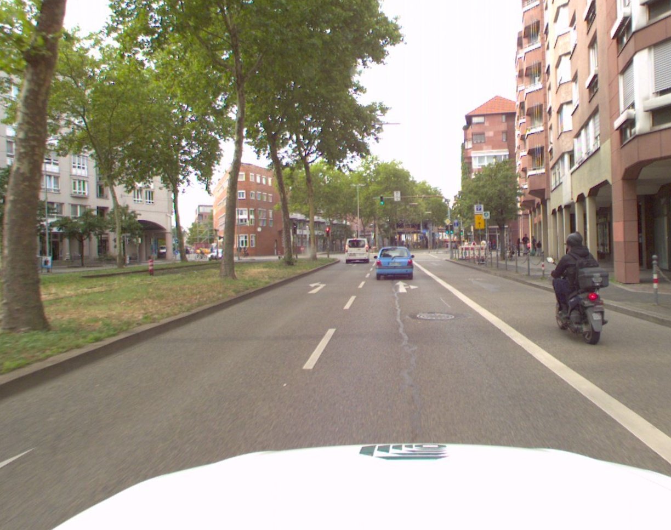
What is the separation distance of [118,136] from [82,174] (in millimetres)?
26441

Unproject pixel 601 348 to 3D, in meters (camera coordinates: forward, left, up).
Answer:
(7.13, -3.77, -1.16)

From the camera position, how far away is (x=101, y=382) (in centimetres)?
637

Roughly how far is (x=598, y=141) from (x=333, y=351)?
55.7 feet

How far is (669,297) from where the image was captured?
36.7 feet

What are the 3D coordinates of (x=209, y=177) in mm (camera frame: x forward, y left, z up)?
(46537, 10340, 7436)

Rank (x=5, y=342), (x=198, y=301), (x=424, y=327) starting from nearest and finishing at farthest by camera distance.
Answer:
(x=5, y=342), (x=424, y=327), (x=198, y=301)

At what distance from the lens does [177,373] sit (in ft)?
21.4

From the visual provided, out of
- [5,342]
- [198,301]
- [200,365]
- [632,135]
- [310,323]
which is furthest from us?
[632,135]

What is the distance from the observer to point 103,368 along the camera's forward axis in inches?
275

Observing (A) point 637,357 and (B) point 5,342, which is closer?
(A) point 637,357

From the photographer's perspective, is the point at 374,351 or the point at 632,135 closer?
the point at 374,351

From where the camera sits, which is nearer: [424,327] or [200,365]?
[200,365]

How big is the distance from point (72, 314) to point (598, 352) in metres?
9.72

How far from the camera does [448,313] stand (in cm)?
1107

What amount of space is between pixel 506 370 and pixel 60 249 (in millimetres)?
63461

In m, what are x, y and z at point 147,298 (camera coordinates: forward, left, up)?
(14.28, 4.67, -0.83)

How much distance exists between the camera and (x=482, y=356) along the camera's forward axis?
6947 mm

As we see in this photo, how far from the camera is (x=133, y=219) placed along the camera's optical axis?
60103mm

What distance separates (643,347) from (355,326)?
474cm

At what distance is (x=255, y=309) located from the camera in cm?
1244

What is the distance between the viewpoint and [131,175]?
49.5 meters

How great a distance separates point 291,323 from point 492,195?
98.7ft
